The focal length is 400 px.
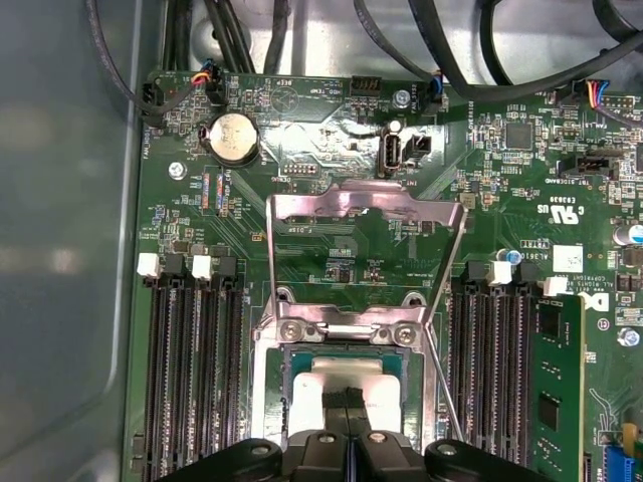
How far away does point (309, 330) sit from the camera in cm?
16.3

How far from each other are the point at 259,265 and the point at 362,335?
5.1 cm

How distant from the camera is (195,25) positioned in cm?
18.9

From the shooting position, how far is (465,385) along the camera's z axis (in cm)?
16.5

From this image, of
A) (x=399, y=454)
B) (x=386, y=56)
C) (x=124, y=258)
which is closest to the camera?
(x=399, y=454)

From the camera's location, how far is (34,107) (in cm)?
11.0

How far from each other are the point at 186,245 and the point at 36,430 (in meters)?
0.080

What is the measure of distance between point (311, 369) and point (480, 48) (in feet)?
0.543

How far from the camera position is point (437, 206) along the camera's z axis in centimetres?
12.2

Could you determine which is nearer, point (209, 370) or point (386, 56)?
point (209, 370)

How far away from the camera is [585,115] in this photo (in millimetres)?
174

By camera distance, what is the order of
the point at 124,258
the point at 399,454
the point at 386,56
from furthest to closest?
the point at 386,56, the point at 124,258, the point at 399,454

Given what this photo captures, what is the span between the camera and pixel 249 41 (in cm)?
19.0

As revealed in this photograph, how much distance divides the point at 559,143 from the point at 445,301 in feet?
0.282

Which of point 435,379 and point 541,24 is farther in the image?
point 541,24

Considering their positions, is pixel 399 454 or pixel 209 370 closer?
pixel 399 454

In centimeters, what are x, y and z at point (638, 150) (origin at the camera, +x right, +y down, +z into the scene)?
(14.0, -4.2, 17.3)

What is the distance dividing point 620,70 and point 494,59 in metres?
0.065

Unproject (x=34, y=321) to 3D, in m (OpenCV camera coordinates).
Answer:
(-0.081, 0.022, 0.112)

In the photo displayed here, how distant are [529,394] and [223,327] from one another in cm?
12.8

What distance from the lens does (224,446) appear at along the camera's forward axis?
16.2 cm

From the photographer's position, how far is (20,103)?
4.12 inches

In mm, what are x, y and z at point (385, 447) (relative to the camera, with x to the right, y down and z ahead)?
(18, 54, 106)
